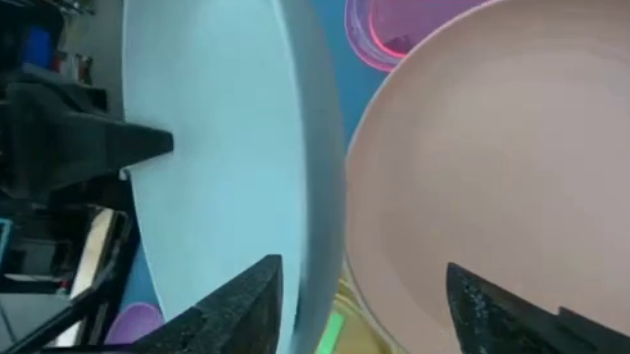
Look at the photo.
the depth at the spot at pixel (x=362, y=284) (m)? Format: JSON
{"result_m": 0.231}
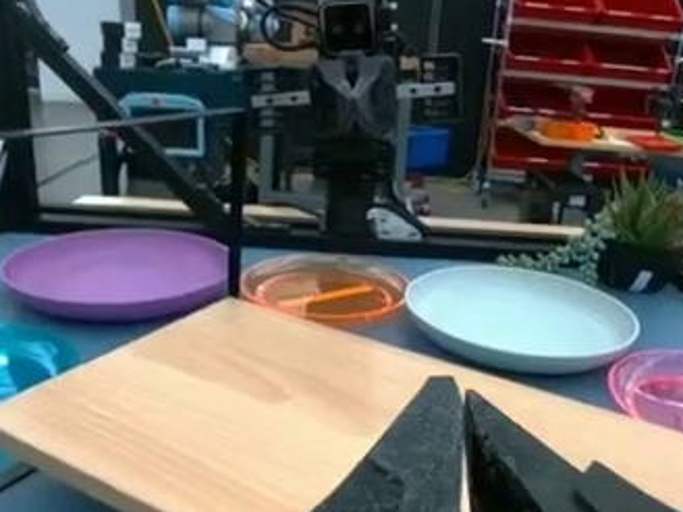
the depth at the spot at pixel (x=466, y=193) (m)? Format: JSON
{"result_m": 3.886}
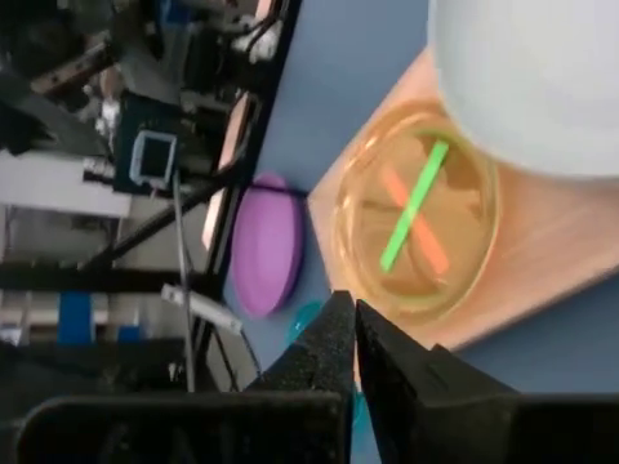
the depth at the spot at pixel (x=146, y=50) (m)? Format: JSON
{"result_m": 0.304}
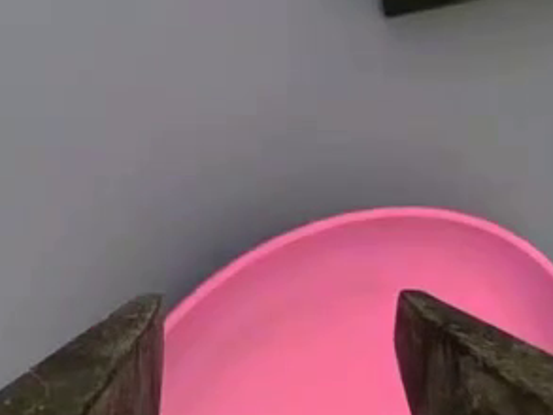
the depth at the spot at pixel (x=518, y=8) (m)? Format: JSON
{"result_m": 0.217}
